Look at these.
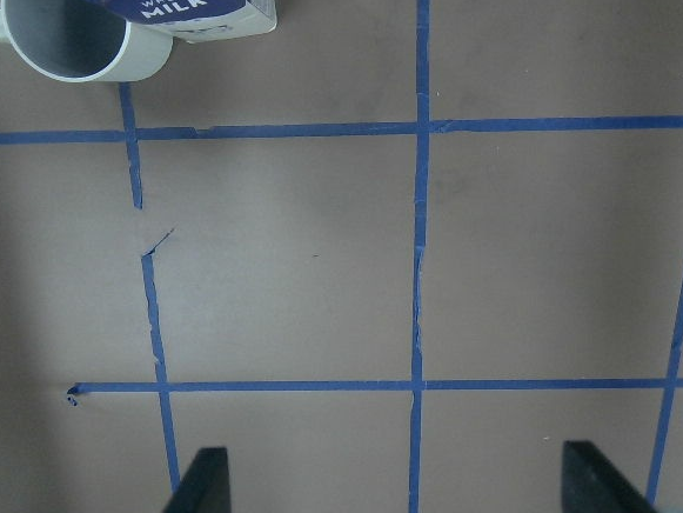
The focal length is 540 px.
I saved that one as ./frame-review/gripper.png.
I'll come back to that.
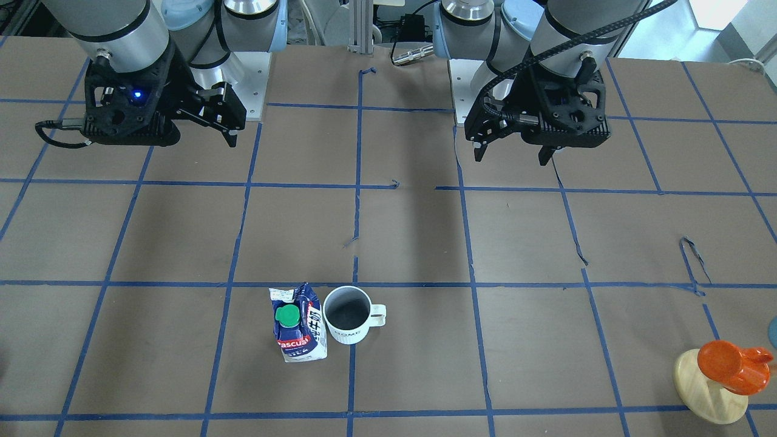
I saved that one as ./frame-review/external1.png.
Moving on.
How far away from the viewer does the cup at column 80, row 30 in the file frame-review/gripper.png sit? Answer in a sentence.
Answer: The distance from the camera to the cup at column 80, row 30 in the file frame-review/gripper.png is 16.8 inches.
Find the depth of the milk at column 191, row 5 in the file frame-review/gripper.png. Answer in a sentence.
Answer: From where the picture was taken, the milk at column 191, row 5 in the file frame-review/gripper.png is about 11.9 inches away.
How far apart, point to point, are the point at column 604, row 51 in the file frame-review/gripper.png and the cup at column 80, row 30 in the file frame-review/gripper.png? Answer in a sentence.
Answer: The real-world distance between the point at column 604, row 51 in the file frame-review/gripper.png and the cup at column 80, row 30 in the file frame-review/gripper.png is approximately 16.2 inches.
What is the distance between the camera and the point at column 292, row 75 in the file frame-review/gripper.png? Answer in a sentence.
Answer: The image puts the point at column 292, row 75 in the file frame-review/gripper.png at a depth of 17.5 inches.
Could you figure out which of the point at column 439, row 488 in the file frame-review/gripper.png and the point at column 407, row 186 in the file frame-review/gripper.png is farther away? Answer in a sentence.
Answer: Comparing the point at column 407, row 186 in the file frame-review/gripper.png and the point at column 439, row 488 in the file frame-review/gripper.png, the more distant object is the point at column 439, row 488 in the file frame-review/gripper.png.
